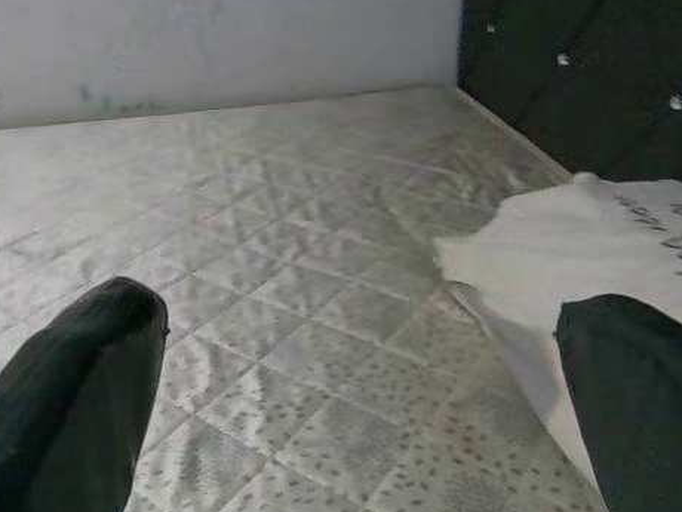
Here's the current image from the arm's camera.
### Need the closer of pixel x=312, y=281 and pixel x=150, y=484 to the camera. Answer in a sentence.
When pixel x=312, y=281 and pixel x=150, y=484 are compared by distance to the camera, the closer is pixel x=150, y=484.

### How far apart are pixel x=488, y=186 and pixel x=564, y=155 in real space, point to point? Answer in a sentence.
The straight-line distance between pixel x=488, y=186 and pixel x=564, y=155 is 151 mm.

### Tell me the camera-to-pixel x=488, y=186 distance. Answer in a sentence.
Relative to the camera, pixel x=488, y=186 sits at a depth of 1019 mm.

